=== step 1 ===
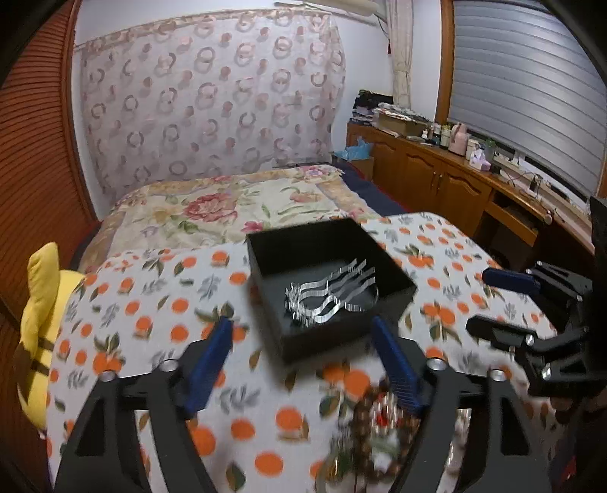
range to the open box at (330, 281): 0.8 feet
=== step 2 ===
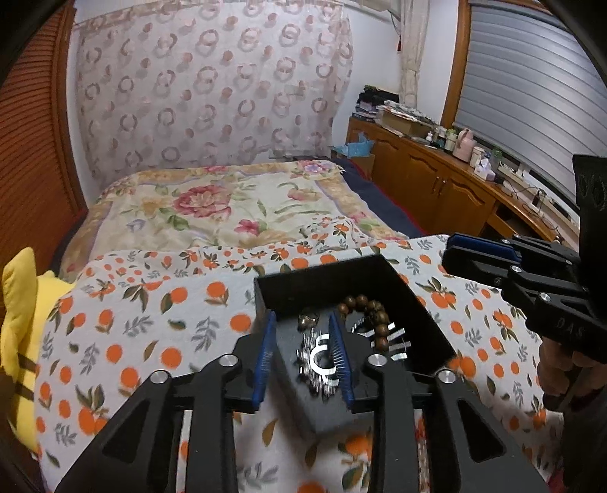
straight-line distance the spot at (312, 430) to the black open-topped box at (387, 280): 0.5 feet
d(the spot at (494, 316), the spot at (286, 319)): 1.0 feet
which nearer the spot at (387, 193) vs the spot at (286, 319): The spot at (286, 319)
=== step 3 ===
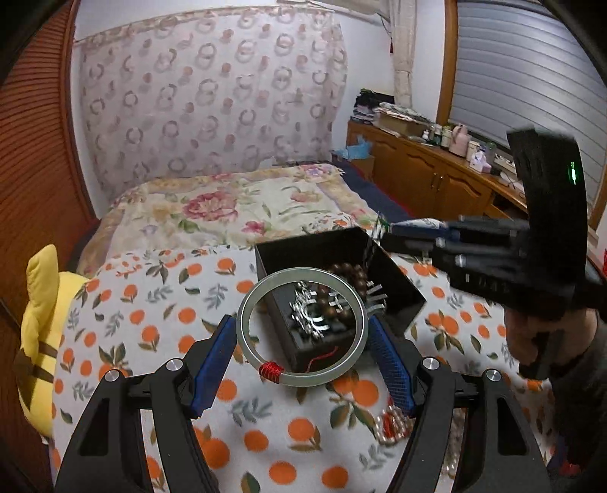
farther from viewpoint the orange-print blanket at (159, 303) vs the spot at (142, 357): The orange-print blanket at (159, 303)
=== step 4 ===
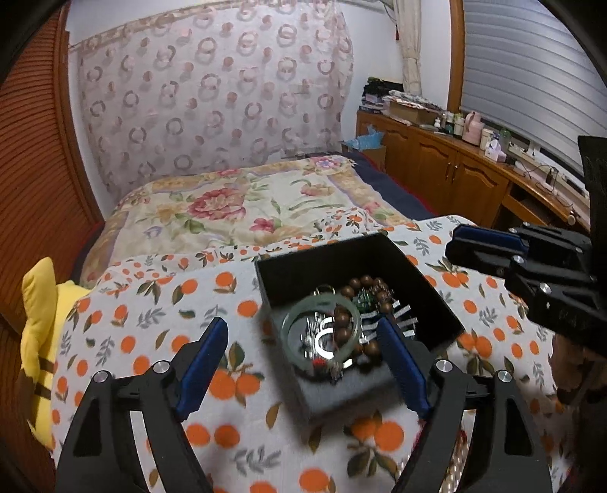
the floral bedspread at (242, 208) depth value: 3.0 feet
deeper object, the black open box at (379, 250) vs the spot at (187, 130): The spot at (187, 130)
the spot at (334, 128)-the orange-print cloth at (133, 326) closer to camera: The orange-print cloth at (133, 326)
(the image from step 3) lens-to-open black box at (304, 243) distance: 0.8 feet
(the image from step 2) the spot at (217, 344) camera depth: 0.6 feet
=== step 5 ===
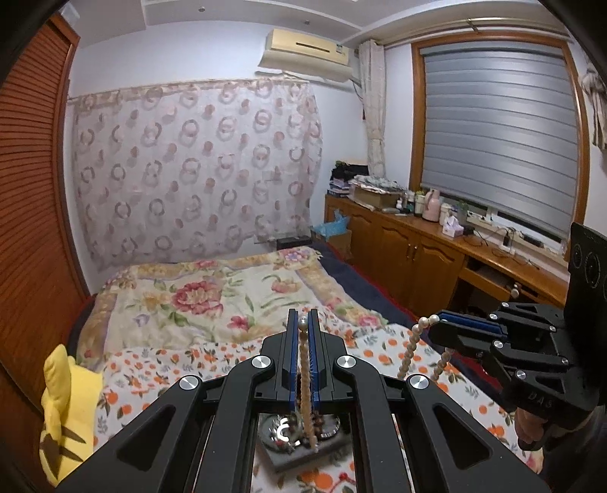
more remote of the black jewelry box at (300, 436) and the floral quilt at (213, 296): The floral quilt
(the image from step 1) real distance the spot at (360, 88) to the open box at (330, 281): 7.6 feet
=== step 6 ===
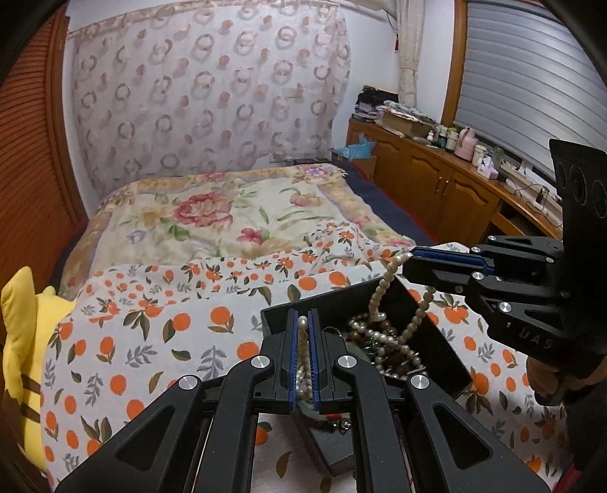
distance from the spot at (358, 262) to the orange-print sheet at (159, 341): 1.7 feet
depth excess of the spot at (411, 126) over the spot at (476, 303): 4.0 feet
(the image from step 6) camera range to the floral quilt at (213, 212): 2.9 feet
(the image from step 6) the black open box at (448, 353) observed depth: 0.5 feet
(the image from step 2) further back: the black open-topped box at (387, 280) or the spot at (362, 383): The black open-topped box at (387, 280)
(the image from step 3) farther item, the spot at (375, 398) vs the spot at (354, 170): The spot at (354, 170)
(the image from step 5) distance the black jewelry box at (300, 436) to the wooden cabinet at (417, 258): 4.7 feet
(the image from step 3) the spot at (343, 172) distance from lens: 4.3 feet
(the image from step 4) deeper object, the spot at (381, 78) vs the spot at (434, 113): The spot at (381, 78)
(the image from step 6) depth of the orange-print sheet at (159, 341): 0.6 feet
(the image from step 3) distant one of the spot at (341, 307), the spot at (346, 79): The spot at (346, 79)
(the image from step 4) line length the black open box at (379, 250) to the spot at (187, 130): 6.2 feet
